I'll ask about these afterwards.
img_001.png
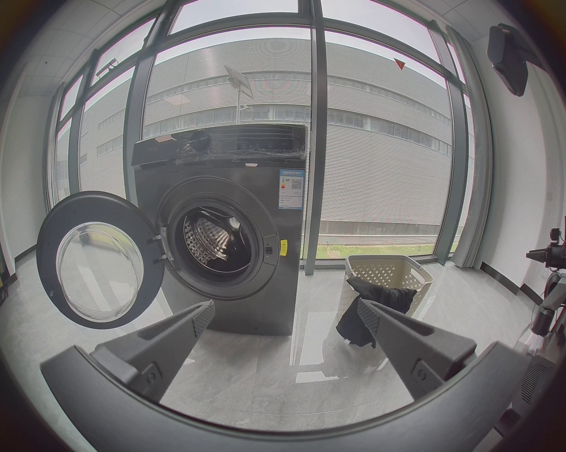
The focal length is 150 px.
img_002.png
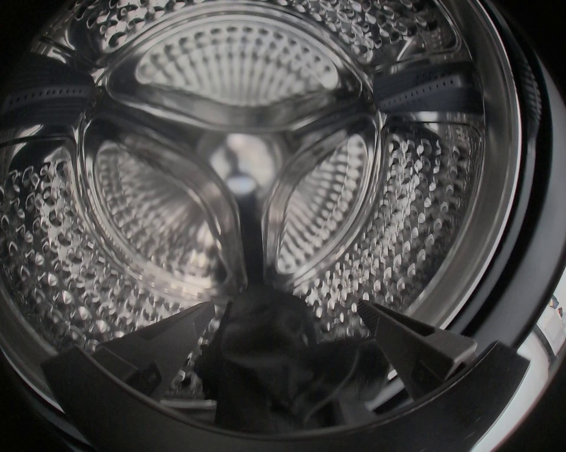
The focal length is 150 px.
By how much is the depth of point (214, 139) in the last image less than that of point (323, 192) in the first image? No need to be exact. 91 cm
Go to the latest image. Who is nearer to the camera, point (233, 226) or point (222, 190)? Point (222, 190)
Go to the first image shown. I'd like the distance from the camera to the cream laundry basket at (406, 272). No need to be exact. 64 cm
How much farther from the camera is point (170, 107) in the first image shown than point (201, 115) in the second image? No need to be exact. 69 cm
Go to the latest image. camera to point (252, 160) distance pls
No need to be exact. 16 cm
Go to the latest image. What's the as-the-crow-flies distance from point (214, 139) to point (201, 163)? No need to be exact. 3 cm
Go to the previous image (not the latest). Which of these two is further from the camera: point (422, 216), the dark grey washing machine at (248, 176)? Point (422, 216)
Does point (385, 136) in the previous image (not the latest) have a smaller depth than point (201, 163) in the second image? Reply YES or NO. NO
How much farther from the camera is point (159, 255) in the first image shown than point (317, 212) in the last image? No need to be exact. 18 cm
